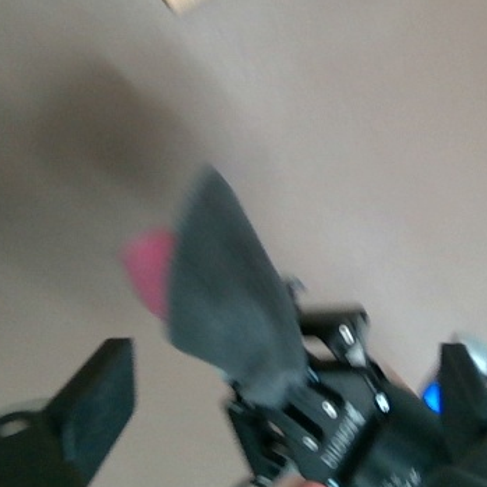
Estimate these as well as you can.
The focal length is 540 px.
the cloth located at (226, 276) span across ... 5.9 cm
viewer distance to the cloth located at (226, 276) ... 25.5 cm
